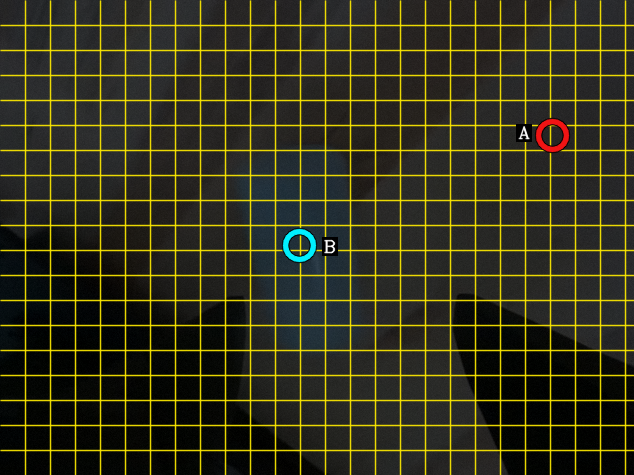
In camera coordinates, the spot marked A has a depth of 12.8 cm.
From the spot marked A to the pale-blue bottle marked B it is 8.2 cm.
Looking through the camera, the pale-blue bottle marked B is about 13.2 cm away.
